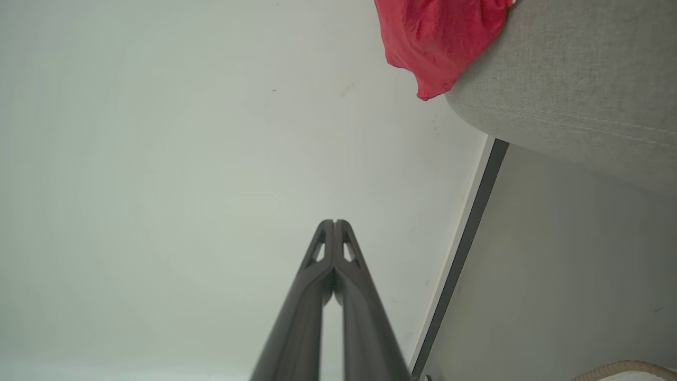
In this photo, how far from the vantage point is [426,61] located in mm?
257

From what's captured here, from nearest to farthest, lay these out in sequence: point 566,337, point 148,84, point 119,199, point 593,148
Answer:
point 593,148, point 566,337, point 148,84, point 119,199

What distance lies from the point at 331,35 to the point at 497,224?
24.63 inches

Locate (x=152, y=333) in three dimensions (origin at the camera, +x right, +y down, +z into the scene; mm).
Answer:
(-624, 419, 860)

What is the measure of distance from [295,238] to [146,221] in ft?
1.307

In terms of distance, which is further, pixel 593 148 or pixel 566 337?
pixel 566 337

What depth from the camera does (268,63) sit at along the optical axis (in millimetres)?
549

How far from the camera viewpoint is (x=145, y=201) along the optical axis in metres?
0.662

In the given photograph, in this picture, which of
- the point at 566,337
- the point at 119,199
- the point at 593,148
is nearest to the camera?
the point at 593,148

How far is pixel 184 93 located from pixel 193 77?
4.0 cm

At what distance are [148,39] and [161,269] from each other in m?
0.591

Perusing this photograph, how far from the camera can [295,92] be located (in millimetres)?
578

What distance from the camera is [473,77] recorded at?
272mm

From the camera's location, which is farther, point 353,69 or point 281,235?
point 281,235

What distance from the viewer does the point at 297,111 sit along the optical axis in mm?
595

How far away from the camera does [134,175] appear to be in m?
0.631

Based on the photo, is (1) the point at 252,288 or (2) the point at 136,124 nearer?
(2) the point at 136,124

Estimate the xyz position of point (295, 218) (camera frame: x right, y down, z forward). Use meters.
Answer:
(-0.112, 0.024, 0.714)

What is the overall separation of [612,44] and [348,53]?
50.2cm

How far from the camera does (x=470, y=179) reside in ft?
2.310

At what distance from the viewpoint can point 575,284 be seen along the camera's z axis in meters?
0.473

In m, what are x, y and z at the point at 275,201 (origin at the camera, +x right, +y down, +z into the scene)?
(-0.160, -0.024, 0.687)

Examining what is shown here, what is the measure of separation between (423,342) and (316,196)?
0.720 metres
